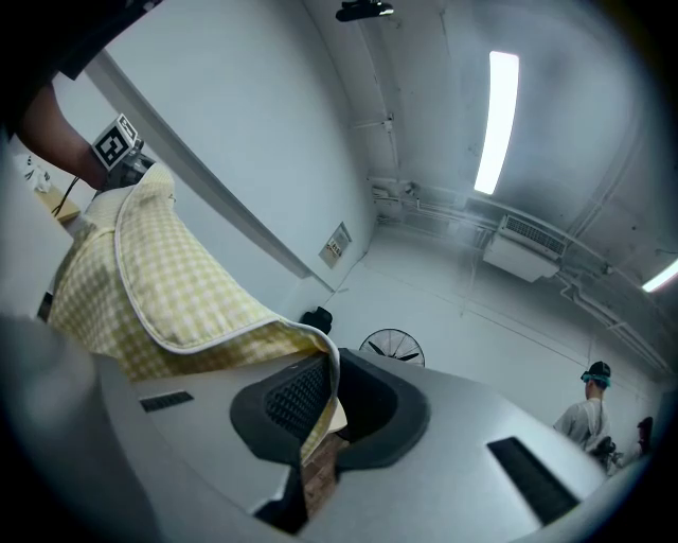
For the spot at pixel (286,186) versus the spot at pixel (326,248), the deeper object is the spot at pixel (326,248).
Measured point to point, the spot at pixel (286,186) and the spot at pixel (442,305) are 2.43 m apart.
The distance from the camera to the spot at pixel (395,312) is 2.23 m.
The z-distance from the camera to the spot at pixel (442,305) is 2.03 m.
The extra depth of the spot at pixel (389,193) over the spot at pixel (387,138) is 0.72 m.
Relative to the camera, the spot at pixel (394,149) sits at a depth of 1.53 m.
